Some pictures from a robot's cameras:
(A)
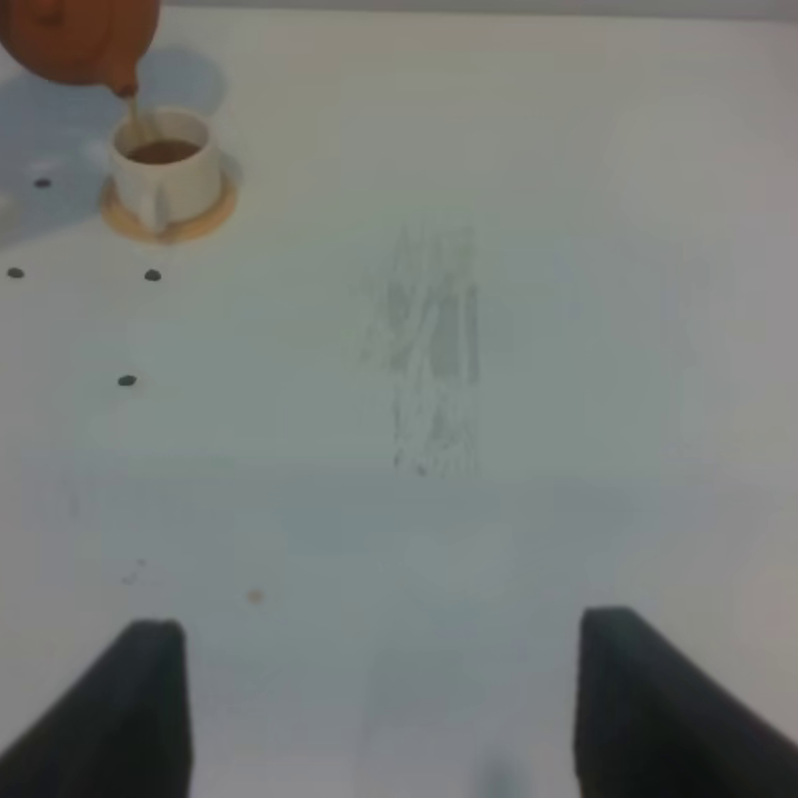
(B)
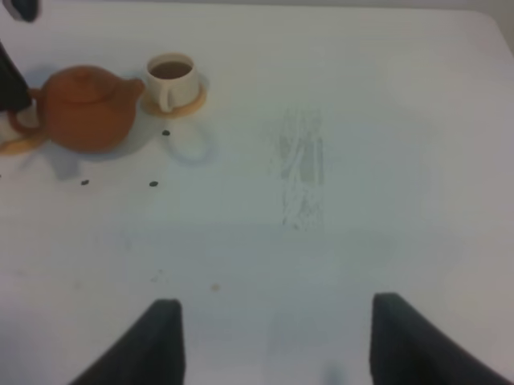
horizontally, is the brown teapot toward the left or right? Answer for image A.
left
